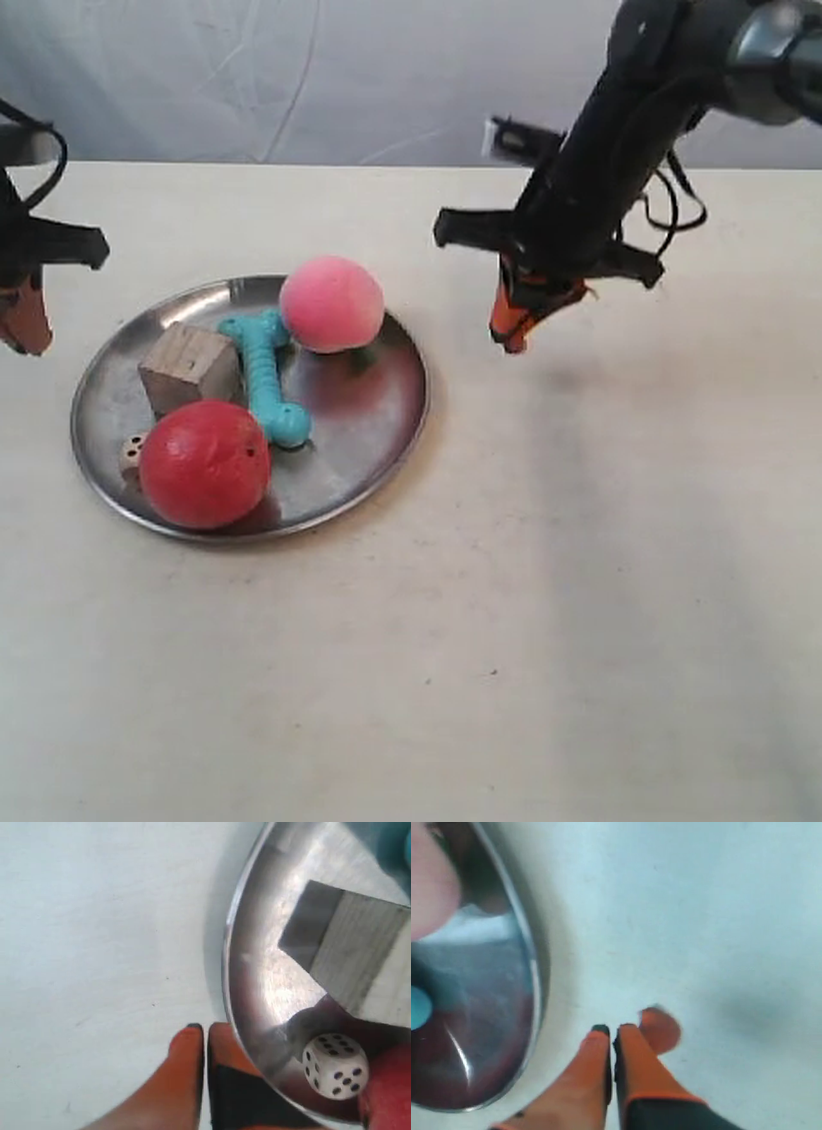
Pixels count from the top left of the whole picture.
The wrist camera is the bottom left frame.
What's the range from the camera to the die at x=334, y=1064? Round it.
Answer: approximately 17 centimetres
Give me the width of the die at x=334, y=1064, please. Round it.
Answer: approximately 4 centimetres
